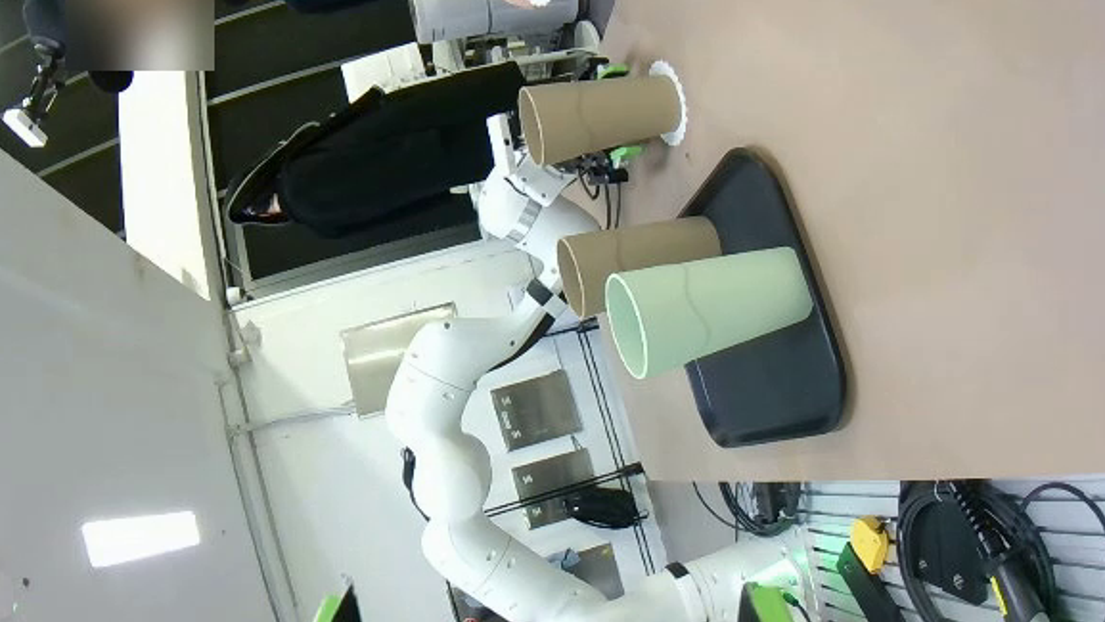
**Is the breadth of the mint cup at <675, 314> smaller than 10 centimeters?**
Yes

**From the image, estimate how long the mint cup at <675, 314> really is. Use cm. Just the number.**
16.6

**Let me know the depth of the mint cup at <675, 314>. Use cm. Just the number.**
51.1

